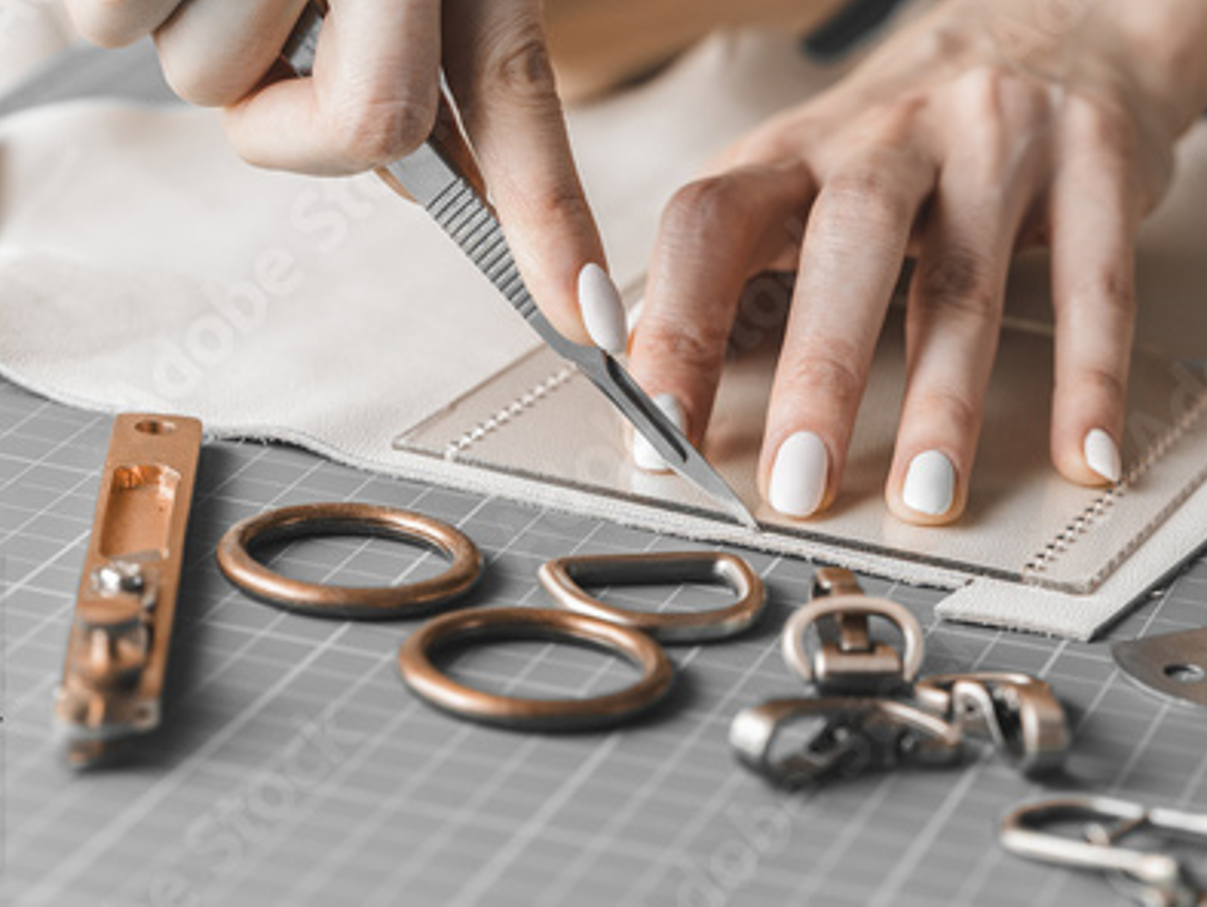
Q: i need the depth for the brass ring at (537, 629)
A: 39.5 cm
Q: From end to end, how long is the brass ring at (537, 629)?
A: 3.5 cm
